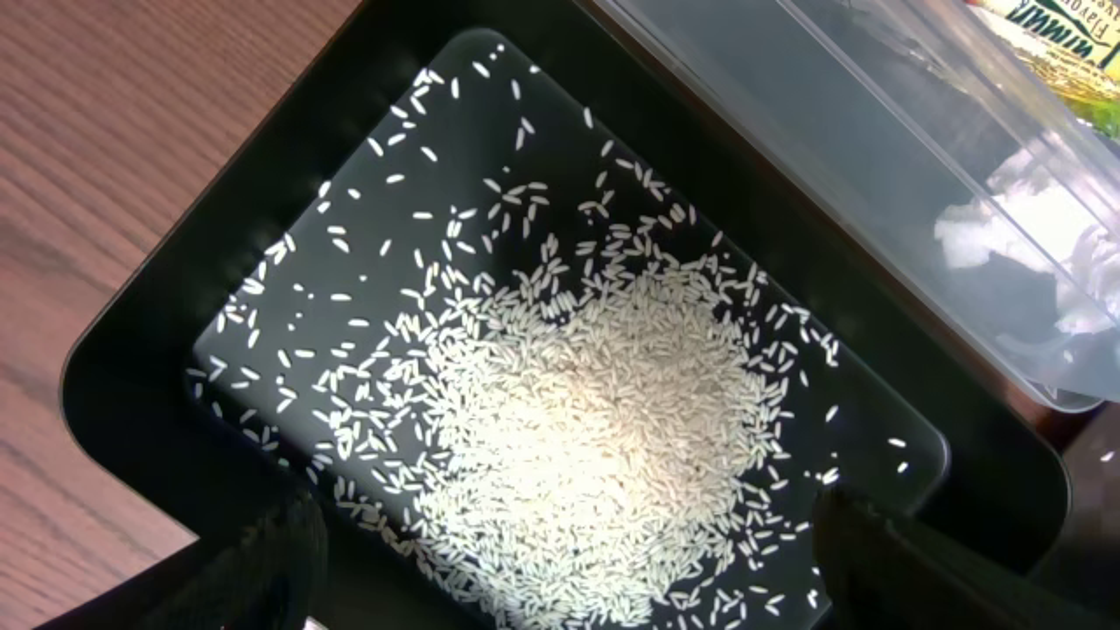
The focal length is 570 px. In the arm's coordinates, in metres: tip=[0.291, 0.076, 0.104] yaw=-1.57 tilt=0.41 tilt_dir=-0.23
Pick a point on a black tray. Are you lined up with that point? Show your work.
Black tray: pixel (172, 454)
Where the gripper would land: (532, 393)
Error right in the picture: about -0.121 m
Error up in the picture: about -0.019 m
Picture right, in the arm's axes = (cos(yaw), sin(yaw)) = (cos(-1.57), sin(-1.57)) = (0.001, -1.000)
Picture up, in the arm's axes = (-sin(yaw), cos(yaw)) = (1.000, 0.001)
Move = error right * picture right + error up * picture up = -0.121 * (0.001, -1.000) + (-0.019) * (1.000, 0.001) = (-0.019, 0.121) m
Goal = tip + move = (0.291, 0.076) + (-0.019, 0.121) = (0.272, 0.197) m
Distance to move = sqrt((-0.019)^2 + 0.121^2) = 0.122 m
Lined up (within 0.02 m)? 0.122 >= 0.02, so no
